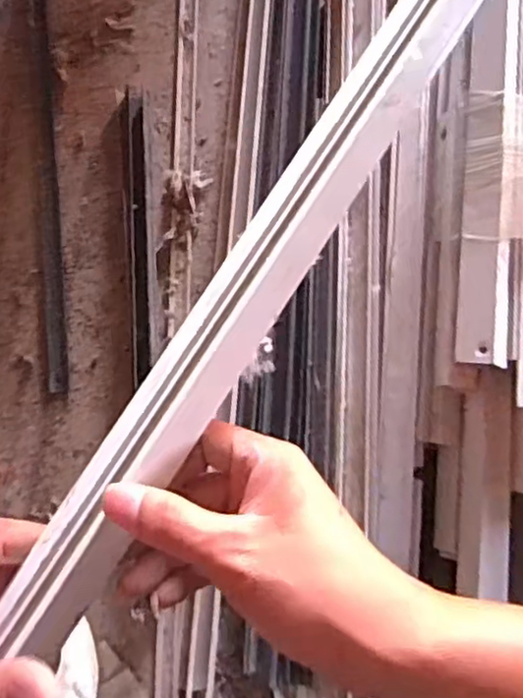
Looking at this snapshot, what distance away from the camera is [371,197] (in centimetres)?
62.5

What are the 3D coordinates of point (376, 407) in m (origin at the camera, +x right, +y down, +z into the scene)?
(0.093, 0.045, 0.609)

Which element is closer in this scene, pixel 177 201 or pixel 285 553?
pixel 285 553

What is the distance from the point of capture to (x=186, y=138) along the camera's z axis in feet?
2.08

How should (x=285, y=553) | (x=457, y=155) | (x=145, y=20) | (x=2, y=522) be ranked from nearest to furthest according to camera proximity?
(x=285, y=553) → (x=2, y=522) → (x=457, y=155) → (x=145, y=20)

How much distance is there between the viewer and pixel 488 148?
0.54 metres

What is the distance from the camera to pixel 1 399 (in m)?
0.58

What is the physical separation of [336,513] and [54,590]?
13.3cm

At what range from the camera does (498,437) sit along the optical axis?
567 mm

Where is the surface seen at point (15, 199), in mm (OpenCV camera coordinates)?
(-238, -145, 594)

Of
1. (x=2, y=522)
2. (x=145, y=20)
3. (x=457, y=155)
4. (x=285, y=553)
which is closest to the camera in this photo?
(x=285, y=553)

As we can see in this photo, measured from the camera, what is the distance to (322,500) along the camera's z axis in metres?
0.32

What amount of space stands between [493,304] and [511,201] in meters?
0.09

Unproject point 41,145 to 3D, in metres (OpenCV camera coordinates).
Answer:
(-0.216, -0.201, 0.601)

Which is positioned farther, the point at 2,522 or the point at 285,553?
the point at 2,522

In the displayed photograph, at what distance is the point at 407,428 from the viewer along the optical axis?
610 millimetres

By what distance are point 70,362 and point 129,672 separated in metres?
0.26

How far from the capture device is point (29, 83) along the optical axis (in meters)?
0.60

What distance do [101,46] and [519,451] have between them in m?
0.52

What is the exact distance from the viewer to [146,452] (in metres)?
0.32

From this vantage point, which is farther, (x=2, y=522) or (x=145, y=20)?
(x=145, y=20)

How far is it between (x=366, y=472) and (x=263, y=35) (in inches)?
16.84

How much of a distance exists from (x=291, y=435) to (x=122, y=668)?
24.3cm
